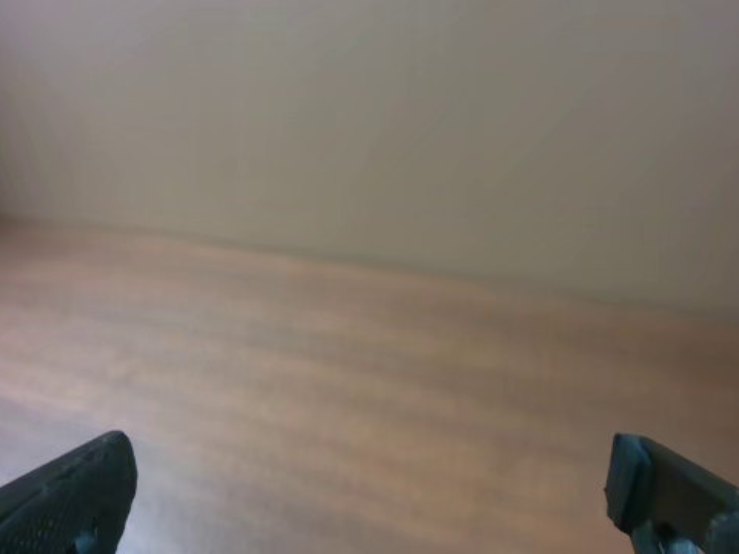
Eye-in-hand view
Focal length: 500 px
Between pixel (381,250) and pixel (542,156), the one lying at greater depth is pixel (381,250).
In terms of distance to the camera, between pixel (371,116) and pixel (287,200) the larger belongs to pixel (287,200).
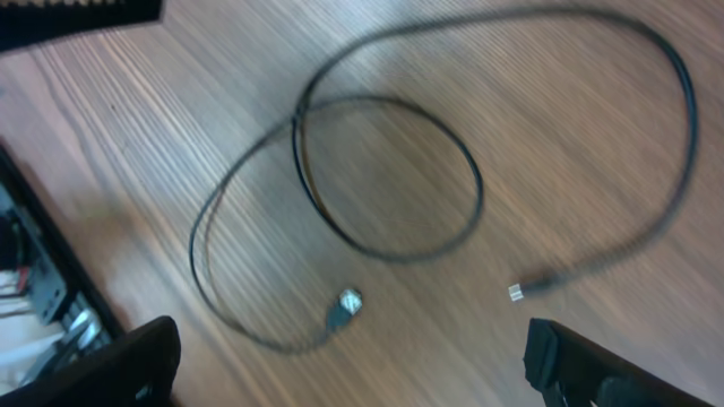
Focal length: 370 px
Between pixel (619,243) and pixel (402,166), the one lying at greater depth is pixel (402,166).
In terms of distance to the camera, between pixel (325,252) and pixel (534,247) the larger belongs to pixel (325,252).
